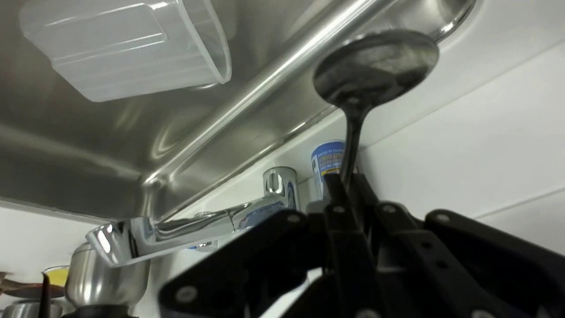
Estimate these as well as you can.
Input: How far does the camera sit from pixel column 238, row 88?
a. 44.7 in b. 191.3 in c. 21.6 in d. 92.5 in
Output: c.
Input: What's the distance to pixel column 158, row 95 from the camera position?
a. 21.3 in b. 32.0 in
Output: a.
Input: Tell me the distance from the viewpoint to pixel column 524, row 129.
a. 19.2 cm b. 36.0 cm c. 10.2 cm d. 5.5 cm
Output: b.
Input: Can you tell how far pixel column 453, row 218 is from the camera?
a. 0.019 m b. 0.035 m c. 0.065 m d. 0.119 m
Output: d.
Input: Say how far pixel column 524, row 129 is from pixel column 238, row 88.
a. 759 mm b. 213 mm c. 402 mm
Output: c.
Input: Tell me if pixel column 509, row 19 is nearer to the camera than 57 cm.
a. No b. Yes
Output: b.
